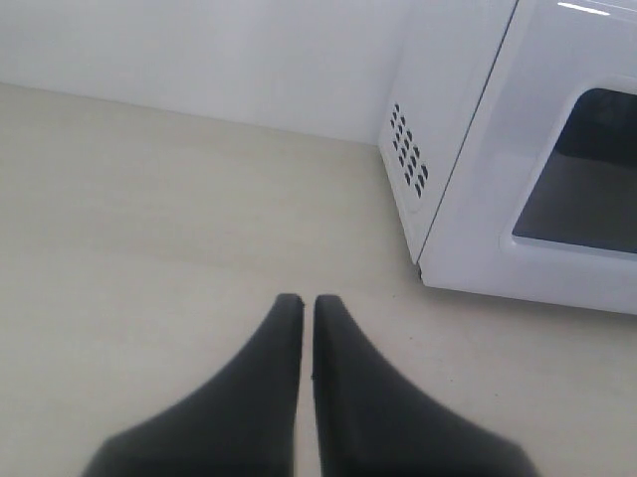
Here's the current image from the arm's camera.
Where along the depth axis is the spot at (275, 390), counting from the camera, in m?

Maybe 0.073 m.

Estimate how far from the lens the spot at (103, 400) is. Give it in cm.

Roughly 29.5 cm from the viewpoint.

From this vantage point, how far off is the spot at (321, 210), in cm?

51.5 cm from the camera.

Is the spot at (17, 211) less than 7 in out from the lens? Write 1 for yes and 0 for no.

0

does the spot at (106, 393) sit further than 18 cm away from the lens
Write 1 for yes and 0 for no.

1

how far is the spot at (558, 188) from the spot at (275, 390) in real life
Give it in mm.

Approximately 349 mm.

